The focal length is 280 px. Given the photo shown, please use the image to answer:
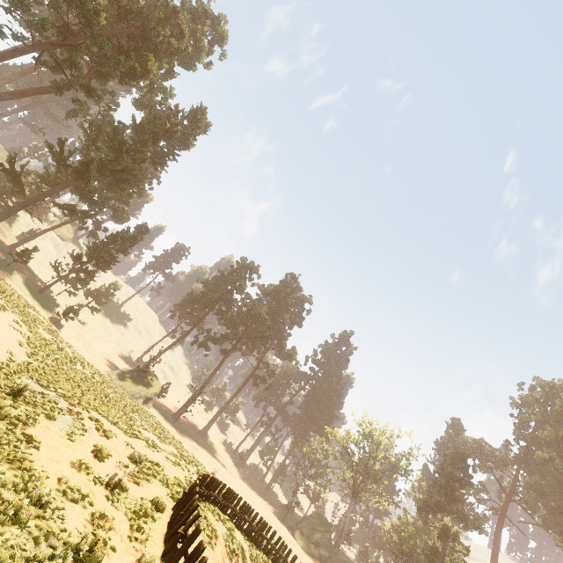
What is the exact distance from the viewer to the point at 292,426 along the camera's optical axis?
235 ft

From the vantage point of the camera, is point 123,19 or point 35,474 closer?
point 35,474

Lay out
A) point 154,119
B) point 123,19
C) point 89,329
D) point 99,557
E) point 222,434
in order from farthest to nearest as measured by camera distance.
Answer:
point 222,434, point 89,329, point 154,119, point 123,19, point 99,557

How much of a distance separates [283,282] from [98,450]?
51275mm

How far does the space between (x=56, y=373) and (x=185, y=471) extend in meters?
9.95

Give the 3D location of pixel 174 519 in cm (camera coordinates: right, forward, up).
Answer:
(-358, 942, -796)

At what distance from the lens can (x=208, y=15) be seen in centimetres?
4181

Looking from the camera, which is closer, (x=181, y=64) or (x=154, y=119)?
(x=154, y=119)

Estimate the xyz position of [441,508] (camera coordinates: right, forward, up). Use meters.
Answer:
(23.63, 41.66, -33.52)

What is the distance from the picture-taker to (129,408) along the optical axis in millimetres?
27875

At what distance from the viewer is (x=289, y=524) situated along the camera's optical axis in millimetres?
47781

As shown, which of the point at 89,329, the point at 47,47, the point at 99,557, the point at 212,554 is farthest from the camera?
the point at 89,329

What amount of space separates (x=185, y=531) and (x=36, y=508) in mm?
4011

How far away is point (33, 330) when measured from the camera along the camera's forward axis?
69.1 feet

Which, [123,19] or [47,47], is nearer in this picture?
[47,47]

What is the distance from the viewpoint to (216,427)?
70188mm

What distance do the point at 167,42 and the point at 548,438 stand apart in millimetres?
87479

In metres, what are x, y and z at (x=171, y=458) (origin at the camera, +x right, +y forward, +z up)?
(-5.93, 15.11, -9.51)

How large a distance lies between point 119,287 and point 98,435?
45.4m

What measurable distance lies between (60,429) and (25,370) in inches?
231

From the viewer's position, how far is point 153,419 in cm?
3212

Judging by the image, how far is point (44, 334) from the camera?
75.0ft

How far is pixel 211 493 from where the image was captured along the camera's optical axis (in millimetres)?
13422
